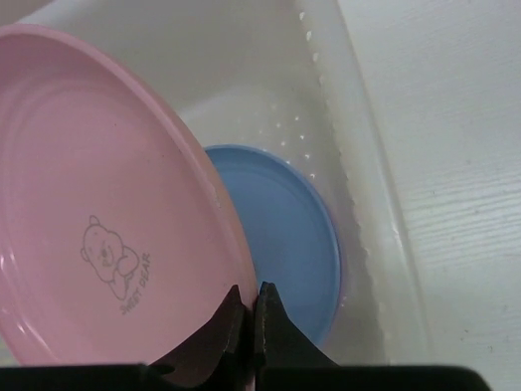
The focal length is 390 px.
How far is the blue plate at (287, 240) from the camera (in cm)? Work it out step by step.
Actual size ≈ 14.9 cm
Edges: (254, 149), (327, 333)
Apparent size = sqrt((327 - 254)^2 + (333 - 149)^2) = 198 px
Depth = focal length * actual size / apparent size = 390 * 14.9 / 198 = 29.3 cm
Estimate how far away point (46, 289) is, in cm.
21.7
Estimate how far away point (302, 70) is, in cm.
32.1
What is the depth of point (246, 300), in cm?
12.4
